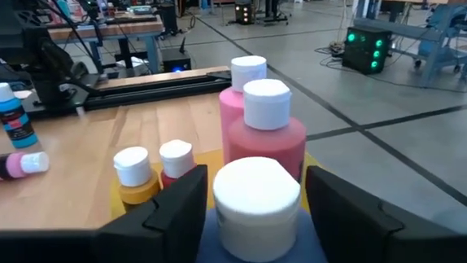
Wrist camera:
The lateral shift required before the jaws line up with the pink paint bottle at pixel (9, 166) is 11.9 inches left.
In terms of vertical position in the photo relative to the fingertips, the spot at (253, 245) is further down.
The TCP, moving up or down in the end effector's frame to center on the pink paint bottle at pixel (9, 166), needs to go 4.1 inches down.
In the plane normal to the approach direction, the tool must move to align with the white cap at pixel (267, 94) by 0.3 inches right and 0.9 inches up.
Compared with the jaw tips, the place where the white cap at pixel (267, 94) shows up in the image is higher.
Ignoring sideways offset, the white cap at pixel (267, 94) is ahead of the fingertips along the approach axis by 1.9 inches.
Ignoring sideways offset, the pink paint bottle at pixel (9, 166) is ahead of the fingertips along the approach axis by 8.0 inches.
